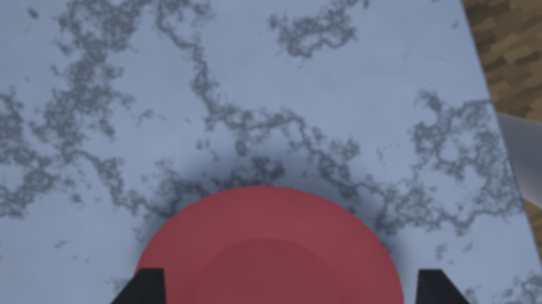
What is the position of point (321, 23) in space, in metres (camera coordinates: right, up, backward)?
(0.026, 0.067, -0.209)

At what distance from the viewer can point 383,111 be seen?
216 millimetres

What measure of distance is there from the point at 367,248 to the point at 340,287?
3.4 cm

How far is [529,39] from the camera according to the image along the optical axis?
0.866m

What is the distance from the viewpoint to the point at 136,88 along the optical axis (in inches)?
8.85

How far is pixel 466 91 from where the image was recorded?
0.210 metres

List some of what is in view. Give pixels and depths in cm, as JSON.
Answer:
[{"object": "plate", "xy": [273, 288], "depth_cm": 24.0}]

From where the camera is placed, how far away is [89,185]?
0.785ft

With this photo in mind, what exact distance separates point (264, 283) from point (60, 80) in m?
0.164

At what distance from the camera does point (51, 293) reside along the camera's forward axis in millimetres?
257

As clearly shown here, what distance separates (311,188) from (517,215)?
12.1cm

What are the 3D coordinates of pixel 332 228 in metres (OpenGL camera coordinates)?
(0.035, -0.043, -0.220)

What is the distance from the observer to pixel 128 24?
21.8cm

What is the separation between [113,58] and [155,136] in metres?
0.047

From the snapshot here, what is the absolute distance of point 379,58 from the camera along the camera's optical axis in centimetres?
21.1
